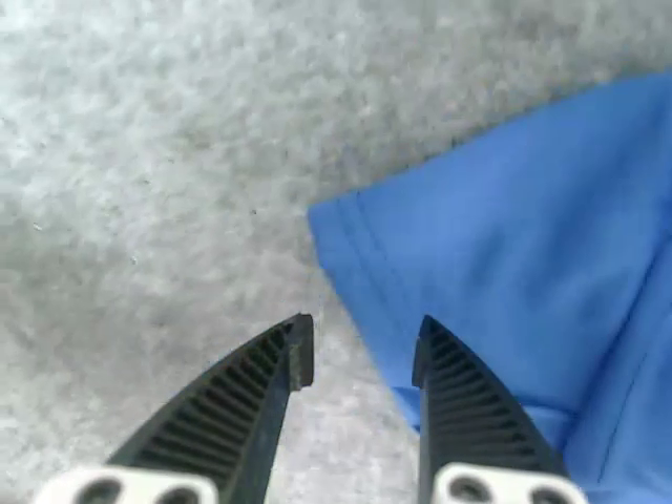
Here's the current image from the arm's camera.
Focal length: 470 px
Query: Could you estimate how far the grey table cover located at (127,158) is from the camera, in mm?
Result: Roughly 132mm from the viewpoint.
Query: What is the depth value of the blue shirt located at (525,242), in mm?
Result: The depth is 139mm.
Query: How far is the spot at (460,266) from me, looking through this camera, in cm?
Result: Roughly 14.4cm.
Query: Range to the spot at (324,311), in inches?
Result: I'd say 6.1in.
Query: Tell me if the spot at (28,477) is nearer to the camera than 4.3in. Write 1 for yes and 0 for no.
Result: 0
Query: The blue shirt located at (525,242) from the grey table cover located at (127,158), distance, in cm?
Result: About 11.6cm apart.
